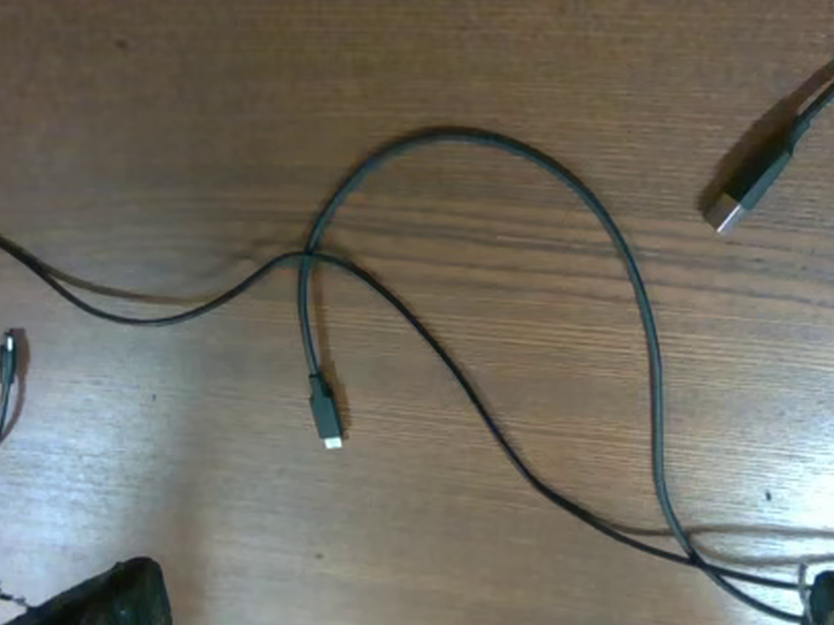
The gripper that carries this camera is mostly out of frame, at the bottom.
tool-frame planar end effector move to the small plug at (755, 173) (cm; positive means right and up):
+10.0, +3.1
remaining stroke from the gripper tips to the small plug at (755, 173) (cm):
18.7
